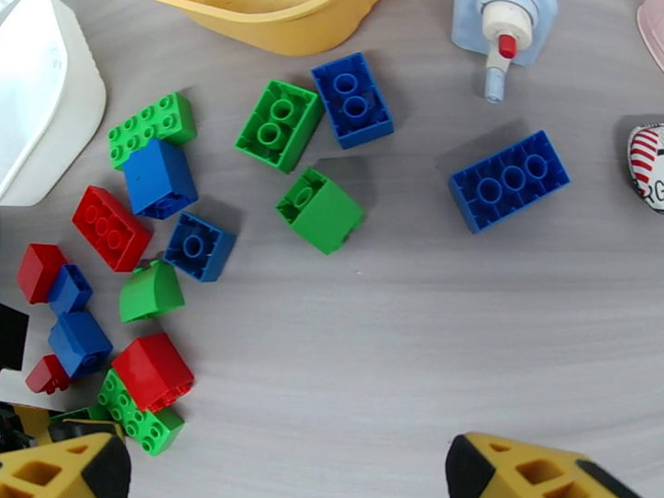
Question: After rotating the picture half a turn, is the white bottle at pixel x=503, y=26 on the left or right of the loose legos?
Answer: Left

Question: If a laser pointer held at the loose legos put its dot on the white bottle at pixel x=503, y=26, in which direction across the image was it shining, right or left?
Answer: Right

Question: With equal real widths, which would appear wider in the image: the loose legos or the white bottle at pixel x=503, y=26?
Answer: The white bottle

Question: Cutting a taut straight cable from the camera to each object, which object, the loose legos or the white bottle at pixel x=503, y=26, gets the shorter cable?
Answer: The white bottle

